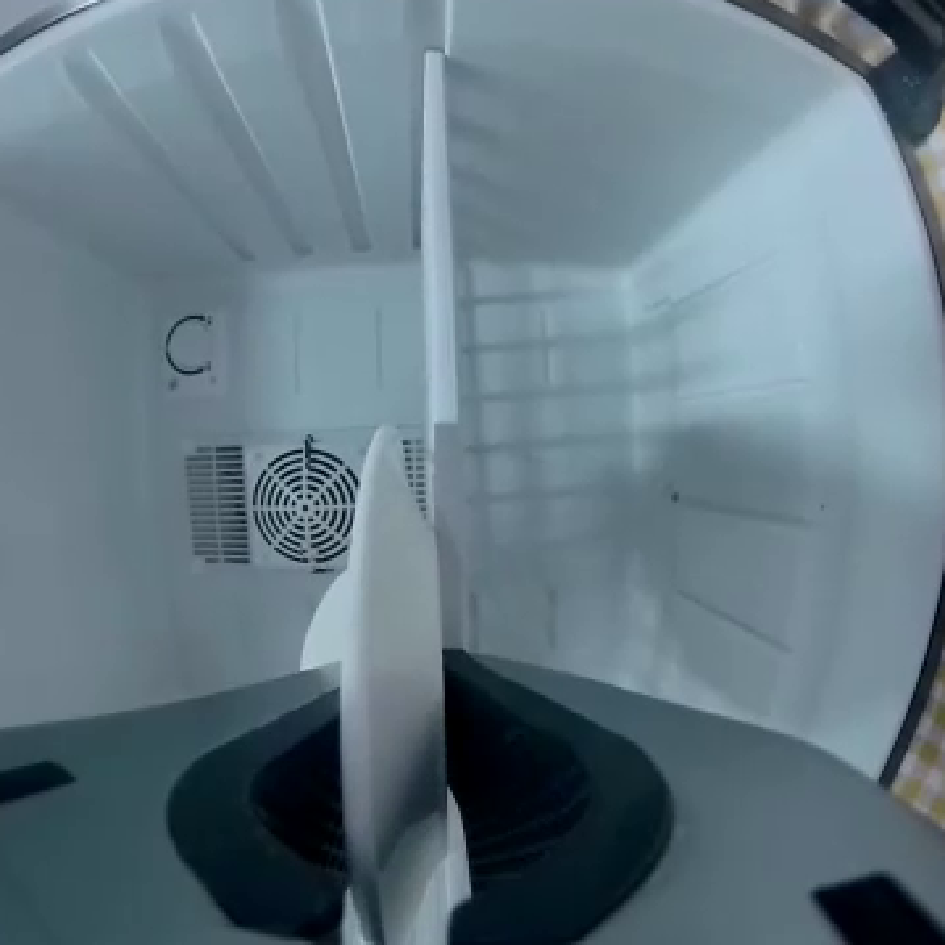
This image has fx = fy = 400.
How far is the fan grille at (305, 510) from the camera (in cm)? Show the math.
Actual size ≈ 8.6 cm
Edge pixels: (305, 440), (305, 564)
Size in pixels = 564 − 440 = 124 px
Depth = focal length × actual size / size in pixels = 400 × 8.6 / 124 = 27.7 cm
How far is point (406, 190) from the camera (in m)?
0.183
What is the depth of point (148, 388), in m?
0.261
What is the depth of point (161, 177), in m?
0.145
